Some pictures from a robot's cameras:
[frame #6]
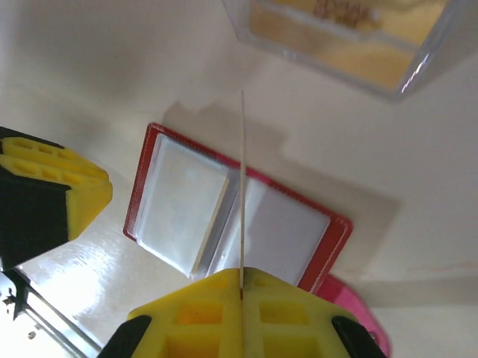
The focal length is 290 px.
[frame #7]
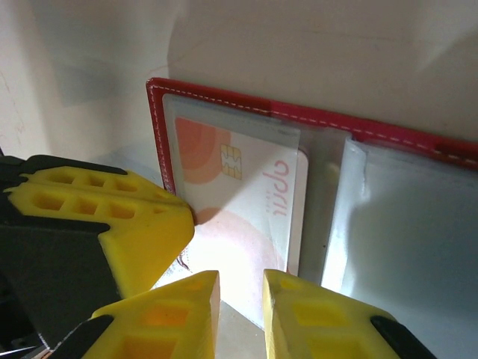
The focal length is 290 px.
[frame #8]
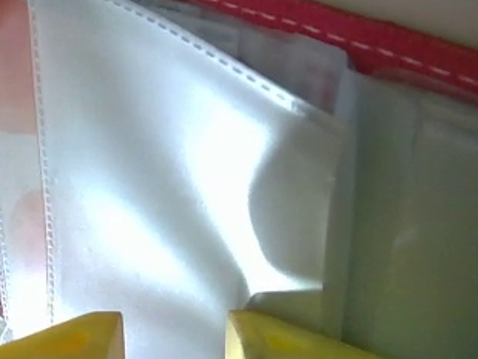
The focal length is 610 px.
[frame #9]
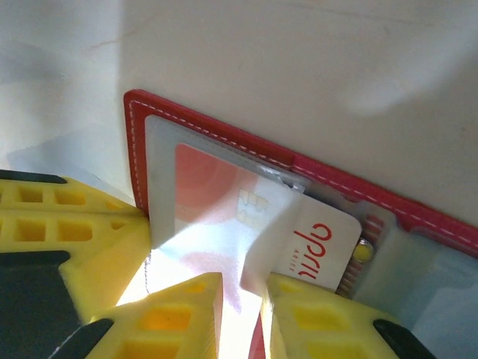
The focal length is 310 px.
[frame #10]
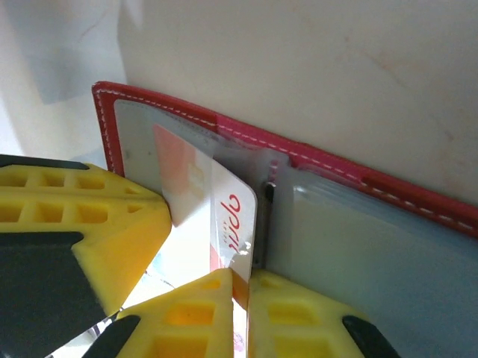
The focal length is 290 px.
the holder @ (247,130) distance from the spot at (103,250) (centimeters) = 5.7
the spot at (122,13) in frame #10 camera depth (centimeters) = 9.2
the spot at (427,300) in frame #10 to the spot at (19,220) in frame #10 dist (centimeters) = 10.8
